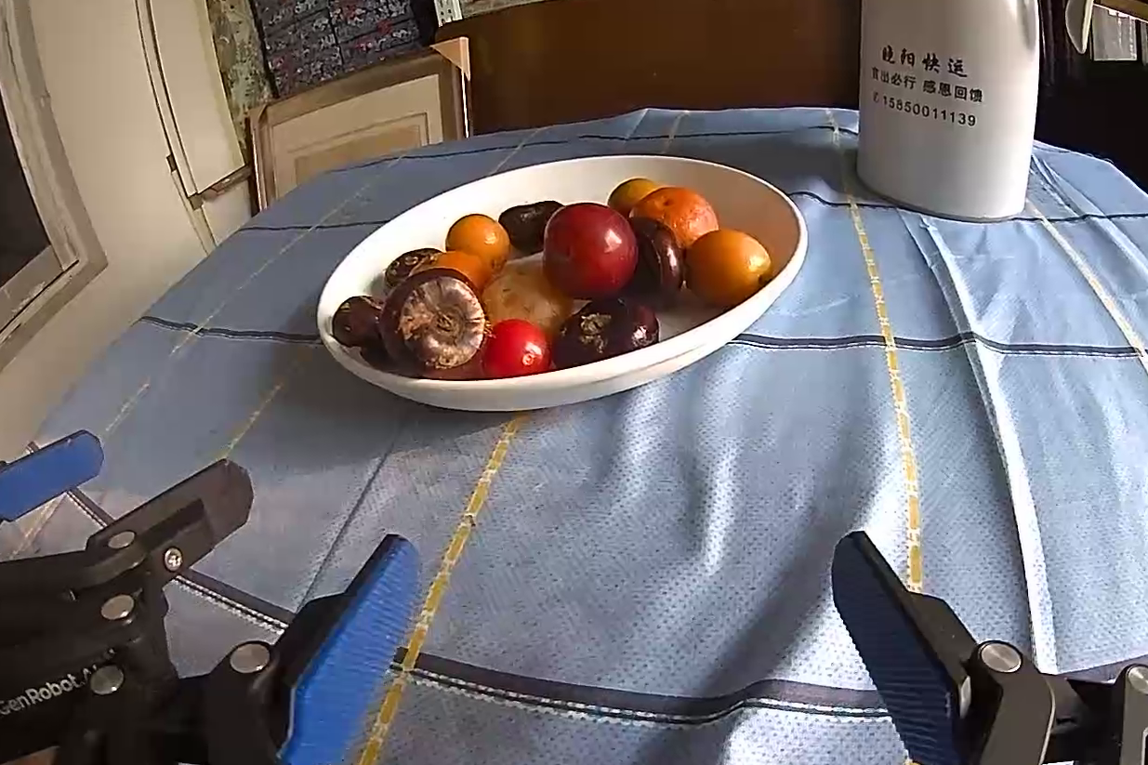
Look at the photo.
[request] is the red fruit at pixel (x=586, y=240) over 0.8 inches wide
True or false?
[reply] True
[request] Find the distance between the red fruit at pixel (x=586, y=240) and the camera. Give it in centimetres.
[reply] Around 22.6 centimetres.
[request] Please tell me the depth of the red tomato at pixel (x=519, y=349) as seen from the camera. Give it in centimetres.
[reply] Looks like 22.0 centimetres.
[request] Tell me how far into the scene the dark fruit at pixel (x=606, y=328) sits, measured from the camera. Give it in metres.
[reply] I'd estimate 0.226 metres.
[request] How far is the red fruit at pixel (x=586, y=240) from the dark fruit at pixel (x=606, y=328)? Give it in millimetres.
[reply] My estimate is 37 millimetres.
